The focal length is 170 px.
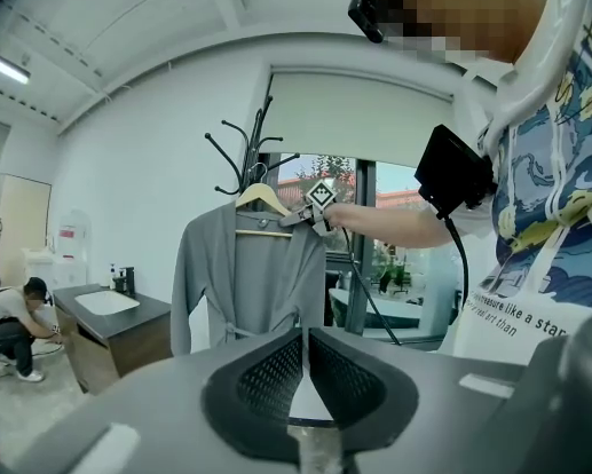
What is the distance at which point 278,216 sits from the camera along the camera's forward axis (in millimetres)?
553

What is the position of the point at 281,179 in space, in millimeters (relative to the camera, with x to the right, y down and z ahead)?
(-103, -395, 1153)

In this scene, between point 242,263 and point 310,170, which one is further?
point 310,170

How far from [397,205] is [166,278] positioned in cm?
153.8

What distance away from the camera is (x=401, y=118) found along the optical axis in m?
0.98

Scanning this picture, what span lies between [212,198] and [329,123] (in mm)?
881

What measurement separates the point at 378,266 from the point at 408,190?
56.7 cm

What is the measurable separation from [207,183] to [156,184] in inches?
16.84

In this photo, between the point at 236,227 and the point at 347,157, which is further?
the point at 347,157

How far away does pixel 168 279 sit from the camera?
89.1cm

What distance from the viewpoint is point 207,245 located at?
1.719 feet

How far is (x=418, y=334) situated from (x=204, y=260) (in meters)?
1.50

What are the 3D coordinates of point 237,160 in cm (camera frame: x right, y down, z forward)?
(-32.2, -42.0, 89.6)

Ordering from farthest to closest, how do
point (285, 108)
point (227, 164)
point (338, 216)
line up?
1. point (285, 108)
2. point (227, 164)
3. point (338, 216)

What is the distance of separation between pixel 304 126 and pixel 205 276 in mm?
1073

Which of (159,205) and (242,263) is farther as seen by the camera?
(159,205)

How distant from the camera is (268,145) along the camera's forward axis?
1.07 metres

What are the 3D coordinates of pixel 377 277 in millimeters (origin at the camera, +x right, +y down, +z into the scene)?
(541, 269, 1060)

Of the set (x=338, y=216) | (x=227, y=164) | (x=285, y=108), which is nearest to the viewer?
(x=338, y=216)

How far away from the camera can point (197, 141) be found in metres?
0.95

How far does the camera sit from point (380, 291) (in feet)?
3.48

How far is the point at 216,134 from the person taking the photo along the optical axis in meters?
0.93

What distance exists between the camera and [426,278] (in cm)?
104.4
